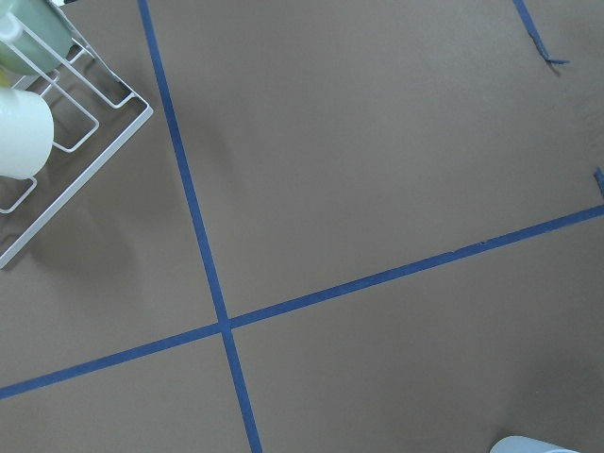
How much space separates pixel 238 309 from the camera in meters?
0.43

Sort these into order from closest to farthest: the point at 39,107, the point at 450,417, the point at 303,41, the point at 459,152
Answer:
1. the point at 39,107
2. the point at 450,417
3. the point at 459,152
4. the point at 303,41

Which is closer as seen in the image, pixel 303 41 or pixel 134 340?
pixel 134 340

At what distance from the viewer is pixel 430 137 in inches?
17.96

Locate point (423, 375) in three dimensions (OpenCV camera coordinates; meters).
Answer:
(0.113, 0.137, 0.412)

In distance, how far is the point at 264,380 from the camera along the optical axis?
0.42 metres

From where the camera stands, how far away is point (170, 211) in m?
0.45

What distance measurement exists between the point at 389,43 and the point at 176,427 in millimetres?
448

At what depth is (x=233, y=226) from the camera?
0.45 metres

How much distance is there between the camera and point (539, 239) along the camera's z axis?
0.43 m

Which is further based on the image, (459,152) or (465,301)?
(459,152)

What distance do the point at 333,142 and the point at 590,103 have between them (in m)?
0.27

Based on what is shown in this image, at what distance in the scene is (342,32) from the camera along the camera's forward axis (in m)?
0.48

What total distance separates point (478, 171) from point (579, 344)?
190 mm

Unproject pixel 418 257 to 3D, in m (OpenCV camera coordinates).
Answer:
(0.114, 0.028, 0.433)

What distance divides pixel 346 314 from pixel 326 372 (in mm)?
57

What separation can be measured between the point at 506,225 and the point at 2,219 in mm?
514

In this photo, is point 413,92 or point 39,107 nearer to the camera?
point 39,107

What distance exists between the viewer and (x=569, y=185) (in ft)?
1.45

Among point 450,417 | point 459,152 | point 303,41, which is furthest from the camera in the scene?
point 303,41

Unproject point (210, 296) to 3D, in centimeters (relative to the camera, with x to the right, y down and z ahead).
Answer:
(-9.0, 6.7, 43.3)

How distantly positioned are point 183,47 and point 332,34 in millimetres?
165

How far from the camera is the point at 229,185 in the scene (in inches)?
17.85
